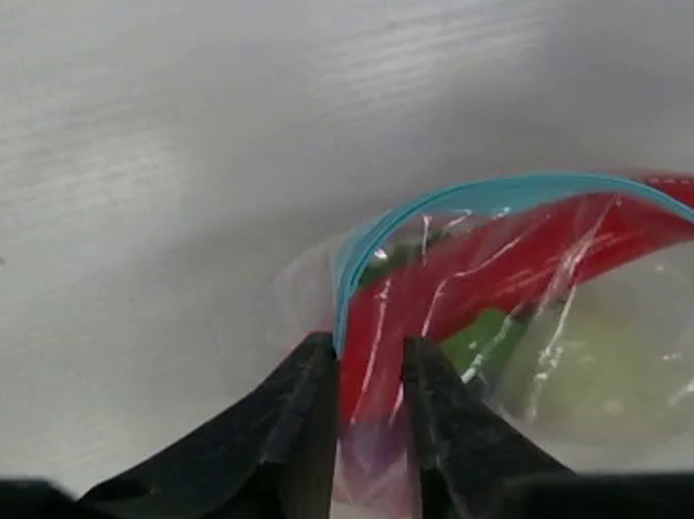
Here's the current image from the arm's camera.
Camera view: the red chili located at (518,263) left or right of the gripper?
right
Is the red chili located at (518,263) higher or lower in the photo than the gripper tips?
higher
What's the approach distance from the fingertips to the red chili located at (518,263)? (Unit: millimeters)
68 millimeters
